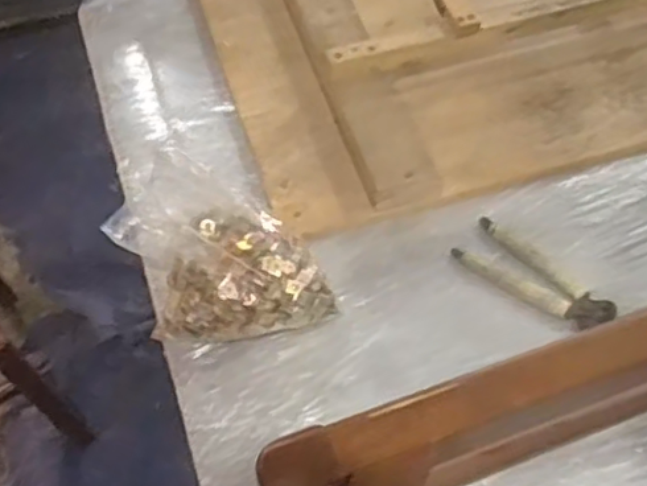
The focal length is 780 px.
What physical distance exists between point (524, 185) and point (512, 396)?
2.084ft

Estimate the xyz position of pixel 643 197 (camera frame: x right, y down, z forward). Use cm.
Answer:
(40.6, -5.7, 99.5)

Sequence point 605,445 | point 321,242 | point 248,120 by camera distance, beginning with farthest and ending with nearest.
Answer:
point 248,120, point 321,242, point 605,445

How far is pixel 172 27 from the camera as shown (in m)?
1.212

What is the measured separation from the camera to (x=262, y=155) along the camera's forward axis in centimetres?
104.0

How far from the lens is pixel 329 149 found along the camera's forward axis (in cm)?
102.9

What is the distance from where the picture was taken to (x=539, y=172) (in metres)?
1.017

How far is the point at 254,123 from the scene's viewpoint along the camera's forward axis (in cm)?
106.4

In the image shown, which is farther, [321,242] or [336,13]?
[336,13]

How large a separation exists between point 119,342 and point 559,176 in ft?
3.411

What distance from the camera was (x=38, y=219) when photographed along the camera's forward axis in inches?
74.73

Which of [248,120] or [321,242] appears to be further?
[248,120]

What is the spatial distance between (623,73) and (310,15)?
1.481 feet

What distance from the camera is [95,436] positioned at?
160.0cm

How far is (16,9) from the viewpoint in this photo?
231.4cm

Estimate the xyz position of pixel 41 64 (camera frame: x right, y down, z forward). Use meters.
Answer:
(-0.794, -0.502, 2.215)

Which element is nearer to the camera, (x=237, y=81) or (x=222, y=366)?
(x=222, y=366)

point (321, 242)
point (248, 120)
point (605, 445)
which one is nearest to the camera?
point (605, 445)

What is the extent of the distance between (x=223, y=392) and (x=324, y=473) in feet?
1.662

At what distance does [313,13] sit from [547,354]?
2.742 ft

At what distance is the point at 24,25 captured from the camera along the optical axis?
2.315m

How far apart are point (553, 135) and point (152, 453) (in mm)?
998

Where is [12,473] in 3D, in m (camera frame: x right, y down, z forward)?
(-0.645, 0.479, 1.602)
